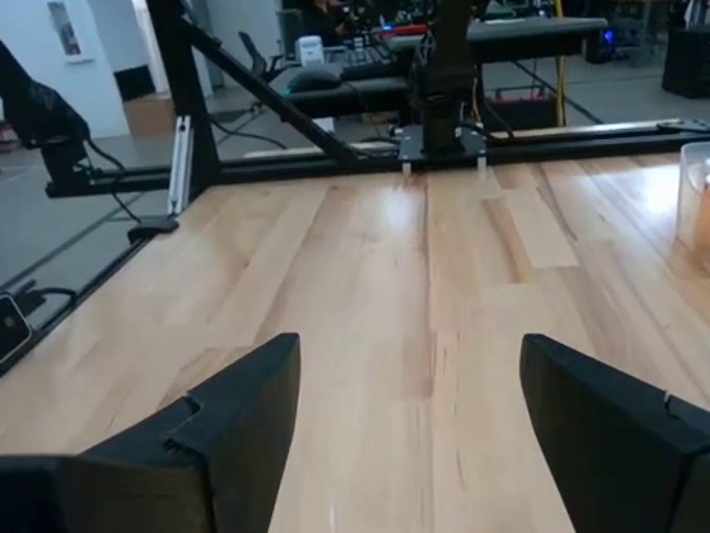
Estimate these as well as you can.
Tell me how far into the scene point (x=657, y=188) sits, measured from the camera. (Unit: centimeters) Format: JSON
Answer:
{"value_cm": 56.3}
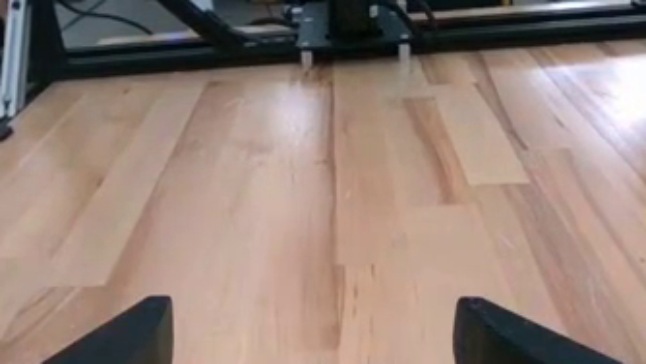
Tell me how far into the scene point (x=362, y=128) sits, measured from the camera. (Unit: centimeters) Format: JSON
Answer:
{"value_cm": 55.0}
